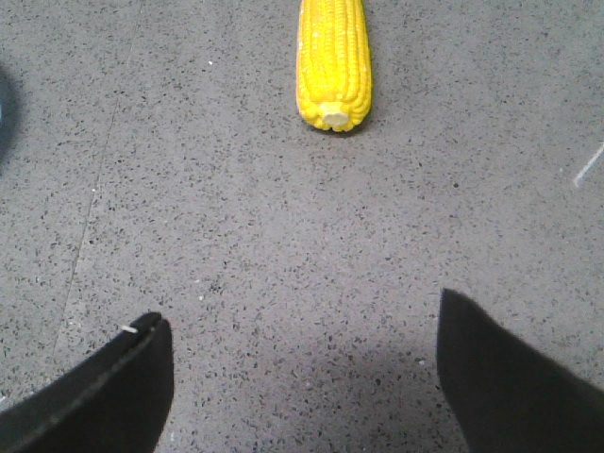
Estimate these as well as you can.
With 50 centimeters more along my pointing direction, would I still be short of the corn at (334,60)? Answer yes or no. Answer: No.
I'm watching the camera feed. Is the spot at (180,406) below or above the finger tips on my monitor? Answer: Below.
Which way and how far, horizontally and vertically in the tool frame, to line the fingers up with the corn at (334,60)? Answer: 1.8 centimeters right / 5.9 centimeters up.
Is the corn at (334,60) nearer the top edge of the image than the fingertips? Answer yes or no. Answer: Yes.
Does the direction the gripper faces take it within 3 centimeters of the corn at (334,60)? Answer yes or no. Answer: No.
